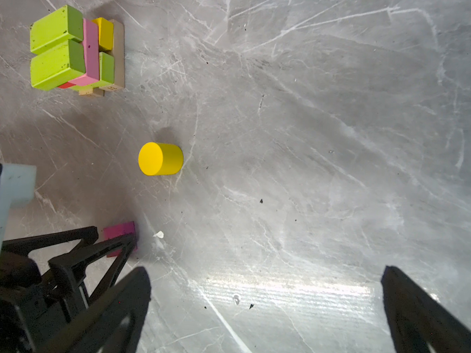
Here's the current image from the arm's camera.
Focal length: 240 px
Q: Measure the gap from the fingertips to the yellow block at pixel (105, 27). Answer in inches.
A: 12.0
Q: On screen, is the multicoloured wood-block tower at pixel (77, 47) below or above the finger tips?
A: above
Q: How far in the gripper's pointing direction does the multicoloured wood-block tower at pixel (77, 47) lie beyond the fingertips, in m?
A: 0.195
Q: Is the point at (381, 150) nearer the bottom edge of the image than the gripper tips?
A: no
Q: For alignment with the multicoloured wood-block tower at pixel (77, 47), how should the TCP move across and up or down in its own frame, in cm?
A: left by 18.7 / up by 6.2
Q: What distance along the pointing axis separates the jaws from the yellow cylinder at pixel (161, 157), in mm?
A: 132
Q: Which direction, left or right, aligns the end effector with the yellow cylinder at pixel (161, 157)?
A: left
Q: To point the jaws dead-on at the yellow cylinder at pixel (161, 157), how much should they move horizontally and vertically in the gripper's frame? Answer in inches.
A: left by 3.7 / down by 0.9
